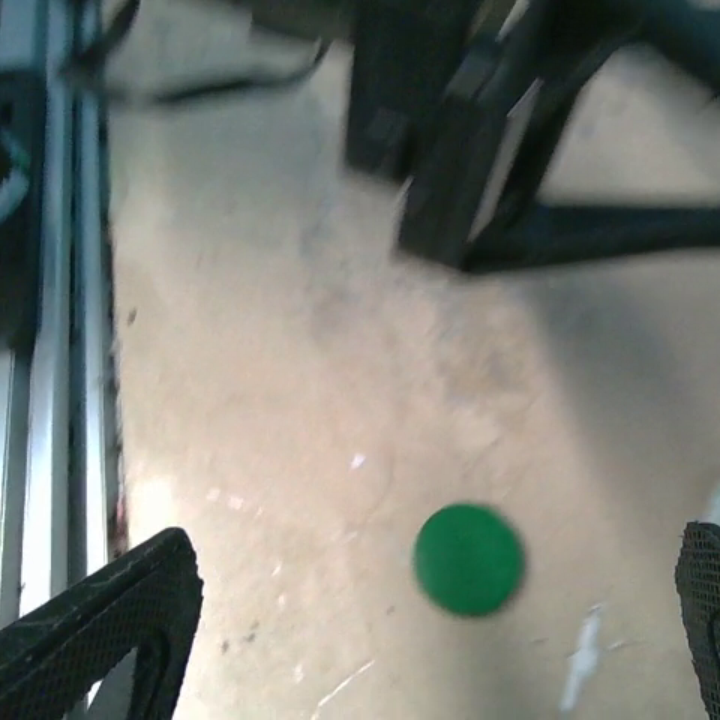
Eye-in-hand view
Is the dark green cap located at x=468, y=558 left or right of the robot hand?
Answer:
right
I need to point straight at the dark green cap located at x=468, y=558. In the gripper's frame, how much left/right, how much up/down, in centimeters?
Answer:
right by 1.2 / down by 9.3
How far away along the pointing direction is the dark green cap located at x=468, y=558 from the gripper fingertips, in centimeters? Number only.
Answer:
8.7
